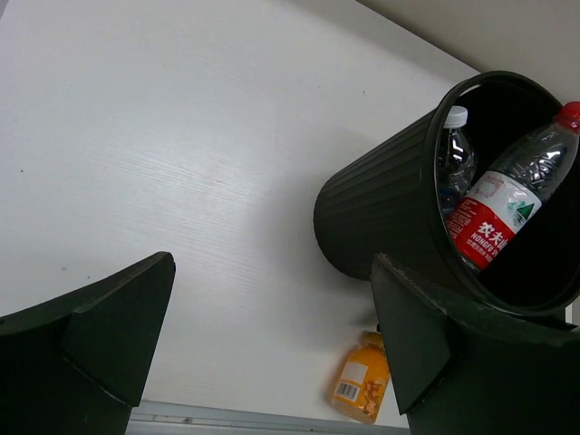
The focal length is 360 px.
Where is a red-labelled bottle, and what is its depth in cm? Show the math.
Pixel: (498, 213)
Edges: (496, 160), (543, 202)
Span in the image = sqrt((543 - 496)^2 + (202 - 160)^2) = 63 px
Actual span ≈ 6.0 cm
Depth = focal length * actual span / span in the image = 360 * 6.0 / 63 = 34.3 cm
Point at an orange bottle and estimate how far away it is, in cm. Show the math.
Pixel: (362, 383)
Edges: (349, 416), (377, 331)
Span in the image = sqrt((377 - 349)^2 + (416 - 331)^2) = 89 px
Actual span ≈ 12.3 cm
Depth = focal length * actual span / span in the image = 360 * 12.3 / 89 = 49.8 cm
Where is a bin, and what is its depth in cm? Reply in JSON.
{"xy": [381, 208], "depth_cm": 37.0}
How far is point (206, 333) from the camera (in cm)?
46.6
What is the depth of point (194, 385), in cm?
45.3
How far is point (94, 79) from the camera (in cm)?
45.4
